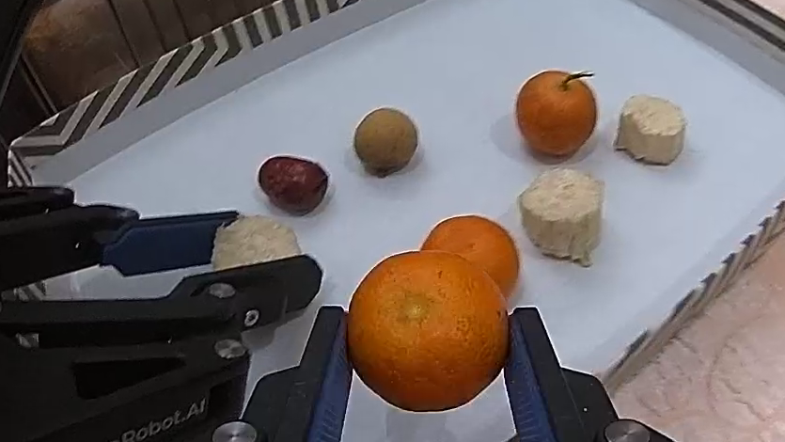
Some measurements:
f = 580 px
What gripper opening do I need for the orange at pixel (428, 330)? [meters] 0.032
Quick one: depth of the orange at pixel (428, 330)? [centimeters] 10.6
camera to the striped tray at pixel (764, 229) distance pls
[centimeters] 15.2
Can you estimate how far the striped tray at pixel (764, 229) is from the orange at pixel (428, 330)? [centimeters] 11.3
